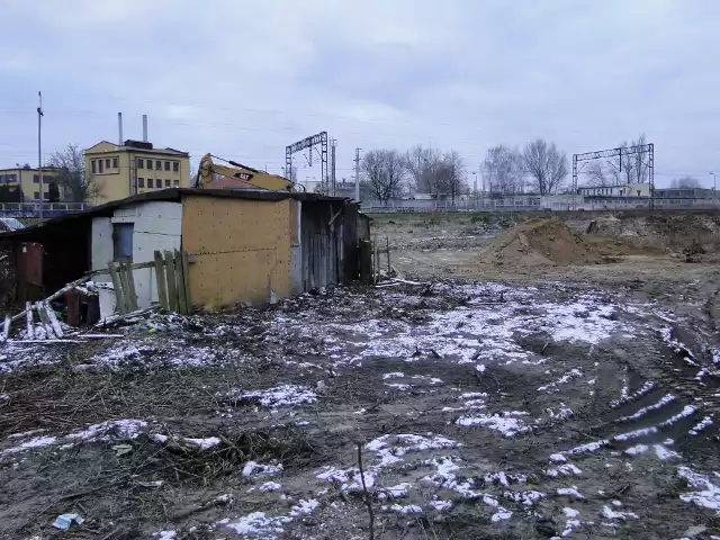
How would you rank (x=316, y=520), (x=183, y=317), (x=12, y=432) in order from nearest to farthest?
(x=316, y=520)
(x=12, y=432)
(x=183, y=317)

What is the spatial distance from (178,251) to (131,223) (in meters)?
1.94

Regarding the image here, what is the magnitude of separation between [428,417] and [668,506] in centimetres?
268

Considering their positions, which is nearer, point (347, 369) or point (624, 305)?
point (347, 369)

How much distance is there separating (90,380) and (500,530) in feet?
18.6

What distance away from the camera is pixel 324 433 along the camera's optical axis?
20.3 feet

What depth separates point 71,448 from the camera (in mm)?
5609

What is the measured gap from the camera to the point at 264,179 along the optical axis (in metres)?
19.8

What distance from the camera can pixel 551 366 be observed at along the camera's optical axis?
9.22m

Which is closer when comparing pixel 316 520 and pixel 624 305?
pixel 316 520

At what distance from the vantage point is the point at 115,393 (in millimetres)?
7297

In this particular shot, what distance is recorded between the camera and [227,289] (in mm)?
13570

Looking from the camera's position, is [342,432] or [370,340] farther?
[370,340]

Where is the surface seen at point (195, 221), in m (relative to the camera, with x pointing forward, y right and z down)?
(12.67, -3.49, -1.04)

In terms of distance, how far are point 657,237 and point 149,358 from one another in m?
38.9

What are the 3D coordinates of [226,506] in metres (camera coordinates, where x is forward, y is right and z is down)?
(4.59, -1.02, 1.82)

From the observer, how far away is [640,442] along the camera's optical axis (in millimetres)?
6133

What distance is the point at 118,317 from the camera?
10742 millimetres

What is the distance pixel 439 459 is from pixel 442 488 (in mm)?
587

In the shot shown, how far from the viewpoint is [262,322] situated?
12461 millimetres

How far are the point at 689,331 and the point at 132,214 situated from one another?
1227cm

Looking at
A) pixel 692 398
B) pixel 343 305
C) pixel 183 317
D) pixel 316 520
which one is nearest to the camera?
pixel 316 520

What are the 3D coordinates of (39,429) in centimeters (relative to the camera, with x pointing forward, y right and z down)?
(614, -328, 163)
